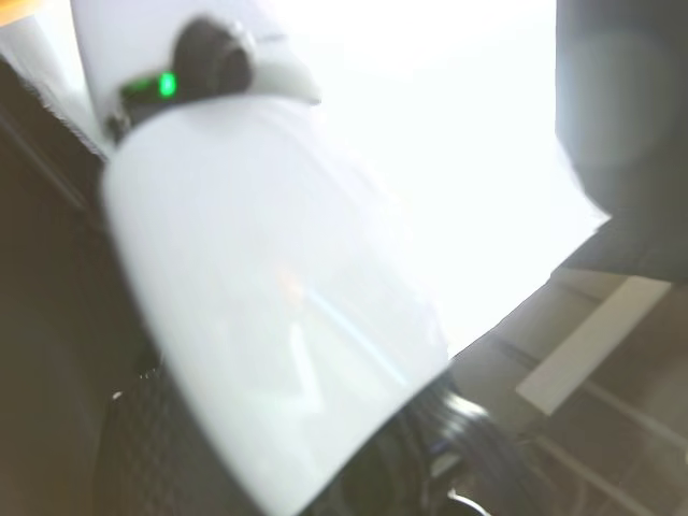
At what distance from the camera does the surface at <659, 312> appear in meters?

1.982

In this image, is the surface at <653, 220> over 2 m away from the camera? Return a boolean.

false

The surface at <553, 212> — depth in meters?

0.625

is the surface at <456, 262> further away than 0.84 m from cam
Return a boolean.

false

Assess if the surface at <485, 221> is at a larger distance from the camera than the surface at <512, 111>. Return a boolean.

true

